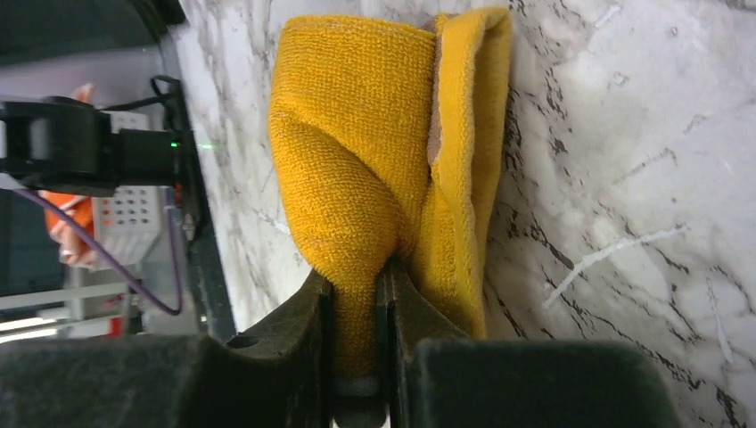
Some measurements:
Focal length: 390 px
1. How big is the sideways gap from the hand to the yellow towel seen at (387, 149), and which way? [mm] Number only. Count right as positive.
9
2. Along the gripper's forward direction, how far do the fingertips have left to the yellow towel seen at (387, 149)? [mm] Number only.
10
